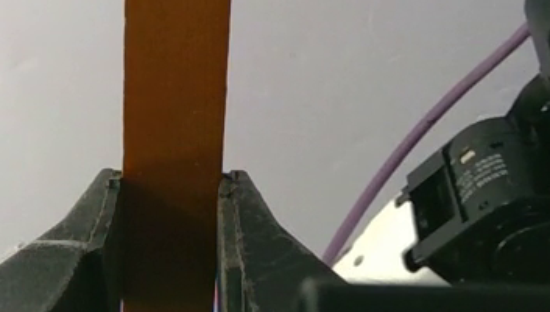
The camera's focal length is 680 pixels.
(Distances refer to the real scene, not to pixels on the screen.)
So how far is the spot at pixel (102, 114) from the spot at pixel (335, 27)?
257 millimetres

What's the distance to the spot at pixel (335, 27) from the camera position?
651 millimetres

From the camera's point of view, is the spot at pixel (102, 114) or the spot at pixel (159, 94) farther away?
The spot at pixel (102, 114)

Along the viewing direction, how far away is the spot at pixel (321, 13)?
647 millimetres

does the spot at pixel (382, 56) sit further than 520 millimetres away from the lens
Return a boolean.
True

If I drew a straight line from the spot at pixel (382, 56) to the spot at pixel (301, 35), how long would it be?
81 millimetres

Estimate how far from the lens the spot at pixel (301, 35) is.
655 millimetres

